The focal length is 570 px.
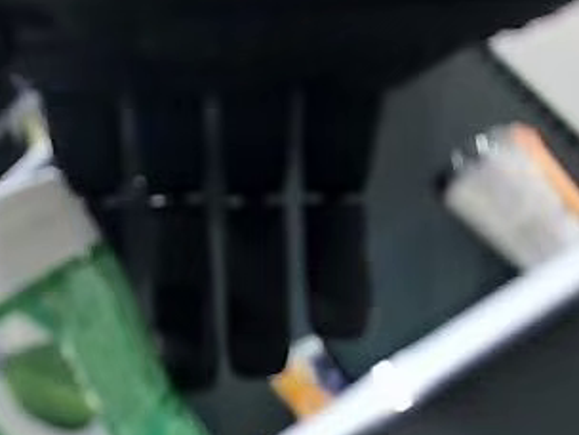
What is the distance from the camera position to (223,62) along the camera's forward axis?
0.235ft

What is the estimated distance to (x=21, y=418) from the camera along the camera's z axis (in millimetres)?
83

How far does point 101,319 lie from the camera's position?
0.283 ft

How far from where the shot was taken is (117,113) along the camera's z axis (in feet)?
0.35

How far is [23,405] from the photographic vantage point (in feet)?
0.27

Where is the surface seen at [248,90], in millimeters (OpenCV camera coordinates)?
(-7, -20, 92)

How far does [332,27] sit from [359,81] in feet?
0.07

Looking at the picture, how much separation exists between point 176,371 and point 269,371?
0.81 inches

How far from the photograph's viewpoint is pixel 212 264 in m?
0.12

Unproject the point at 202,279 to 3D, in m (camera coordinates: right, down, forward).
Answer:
(-0.018, 0.013, 0.120)

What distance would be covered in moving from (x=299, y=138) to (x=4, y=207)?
56 mm

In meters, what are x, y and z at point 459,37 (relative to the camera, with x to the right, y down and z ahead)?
(0.020, -0.021, 0.069)

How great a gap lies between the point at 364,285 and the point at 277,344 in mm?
23

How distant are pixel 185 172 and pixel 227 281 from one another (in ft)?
0.08

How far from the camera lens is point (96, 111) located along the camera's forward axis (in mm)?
105

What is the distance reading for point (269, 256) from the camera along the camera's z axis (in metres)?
0.12

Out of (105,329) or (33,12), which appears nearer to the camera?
(33,12)

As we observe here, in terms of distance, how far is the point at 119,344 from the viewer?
0.292ft

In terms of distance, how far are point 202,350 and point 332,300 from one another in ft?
0.09
